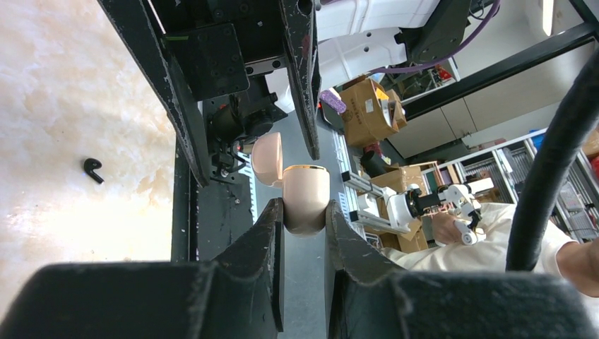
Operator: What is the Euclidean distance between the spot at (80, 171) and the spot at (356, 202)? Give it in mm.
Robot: 744 mm
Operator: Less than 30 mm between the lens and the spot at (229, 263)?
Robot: no
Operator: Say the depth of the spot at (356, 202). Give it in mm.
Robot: 953 mm
